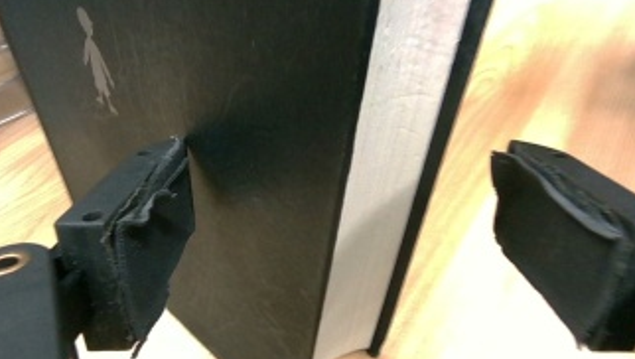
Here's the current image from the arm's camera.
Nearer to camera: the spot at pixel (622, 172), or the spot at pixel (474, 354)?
the spot at pixel (474, 354)
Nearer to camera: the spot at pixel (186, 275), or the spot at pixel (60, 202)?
the spot at pixel (186, 275)
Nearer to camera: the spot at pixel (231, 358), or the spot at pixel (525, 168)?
the spot at pixel (525, 168)
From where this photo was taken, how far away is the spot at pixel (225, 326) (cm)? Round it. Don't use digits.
fourteen centimetres
